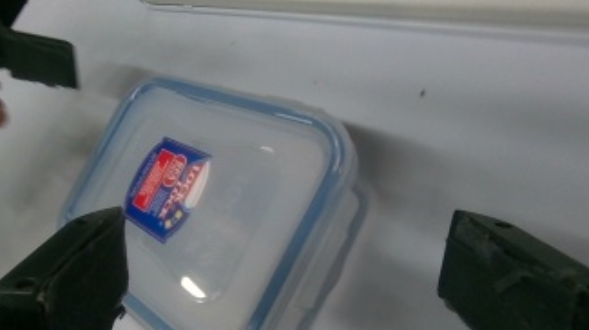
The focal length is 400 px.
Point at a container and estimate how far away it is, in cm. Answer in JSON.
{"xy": [212, 216], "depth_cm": 13.5}
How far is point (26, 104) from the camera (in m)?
0.37
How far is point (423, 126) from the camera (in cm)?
15.9
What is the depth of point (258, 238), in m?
0.12
